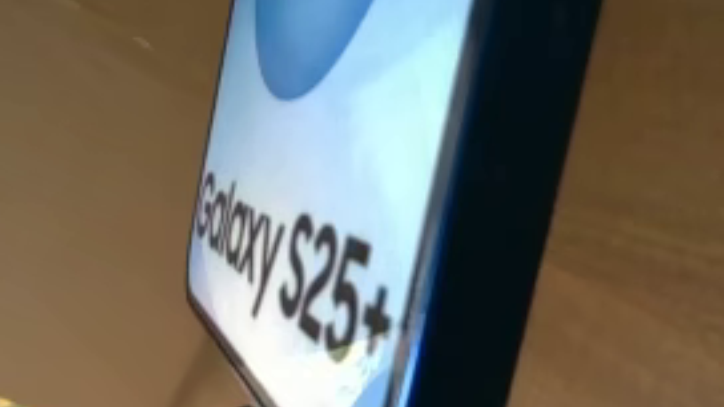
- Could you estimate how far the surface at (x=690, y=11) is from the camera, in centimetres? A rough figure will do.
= 47
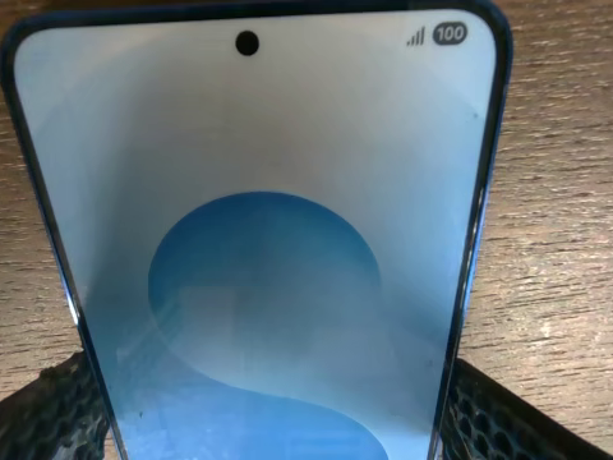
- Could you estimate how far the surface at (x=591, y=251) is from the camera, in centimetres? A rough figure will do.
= 9
